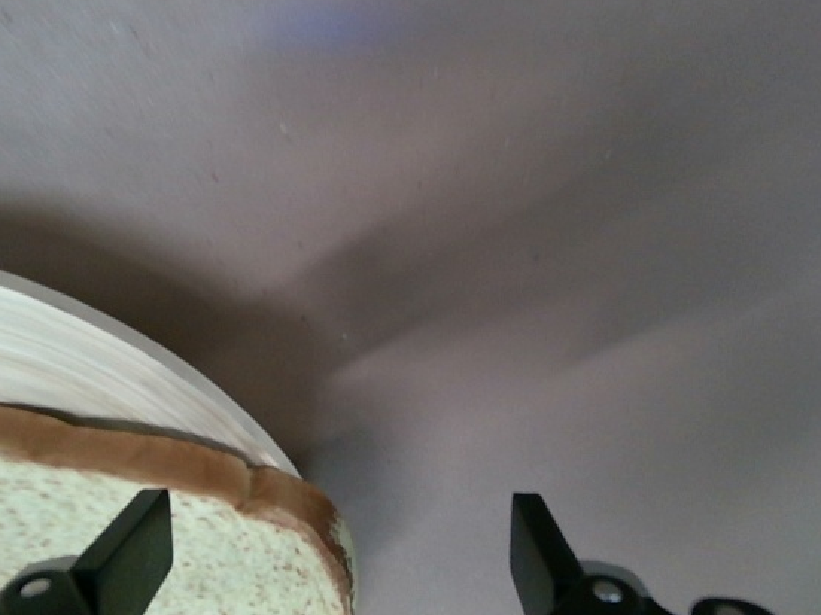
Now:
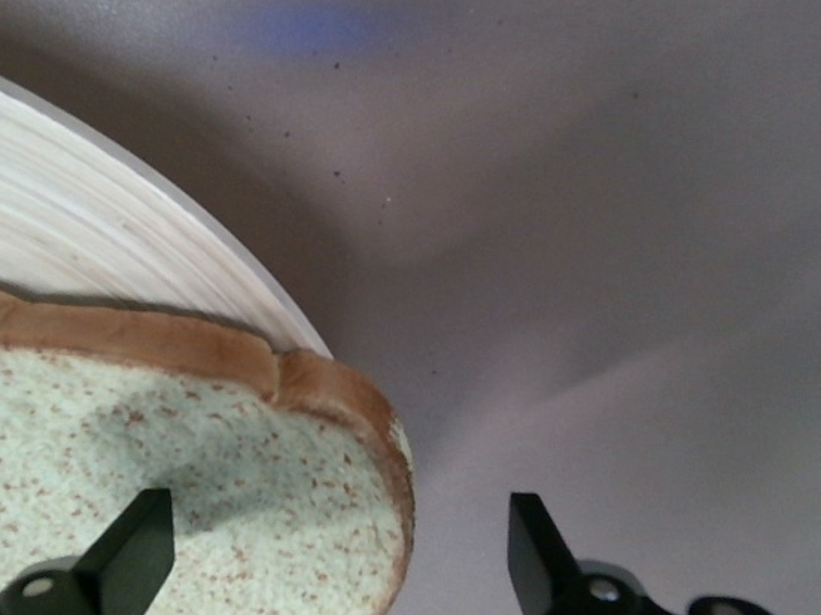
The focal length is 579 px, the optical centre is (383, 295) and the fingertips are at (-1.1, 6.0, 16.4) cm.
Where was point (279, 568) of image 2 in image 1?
out of view
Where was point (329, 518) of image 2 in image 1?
[288, 592]
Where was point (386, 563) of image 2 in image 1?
out of view
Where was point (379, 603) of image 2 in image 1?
out of view
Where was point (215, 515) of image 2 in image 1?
[204, 587]
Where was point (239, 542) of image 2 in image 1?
[223, 606]
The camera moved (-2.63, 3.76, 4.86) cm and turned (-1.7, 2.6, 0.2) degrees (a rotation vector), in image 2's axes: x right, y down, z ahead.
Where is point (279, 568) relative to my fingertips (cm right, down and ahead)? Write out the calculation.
Same point in image 1: out of view, so can't triangulate
Depth by eye ≈ 15.4 cm
Right of the camera = (x - centre x) × depth / focal length = (279 - 383) × 15.4 / 579 = -2.8 cm
Down from the camera = (y - centre y) × depth / focal length = (568 - 295) × 15.4 / 579 = 7.3 cm
From the fingertips = (right, down, depth) - fingertips = (-2.8, 7.3, 15.4) - (-1.1, 6.0, 16.4) = (-1.7, 1.3, -1.0) cm
Is that point where the fingertips would close? maybe
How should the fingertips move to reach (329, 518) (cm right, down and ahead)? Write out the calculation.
Same point in image 1: (288, 592)
Lens distortion: small
With the camera's turn undone = (288, 592) rotated by (1.7, -2.6, -0.2) degrees = (263, 573)
Parallax in x = 263 - 329 = -66 px
Pixels from centre = 263 - 383 = -120 px
Depth = (focal length × move right - pixels from centre × move ahead) / parallax = (579 × (-2.63) - (-120) × 4.86) / (-66) = (-1522.77 - (-583.2)) / (-66) = -939.57 / (-66) = 14.2 cm
Right of the camera = (x - centre x) × depth / focal length = (329 - 383) × 14.2 / 579 = -1.3 cm
Down from the camera = (y - centre y) × depth / focal length = (518 - 295) × 14.2 / 579 = 5.5 cm
From the fingertips = (right, down, depth) - fingertips = (-1.3, 5.5, 14.2) - (-1.1, 6.0, 16.4) = (-0.2, -0.5, -2.2) cm
Is that point where the fingertips would close? yes
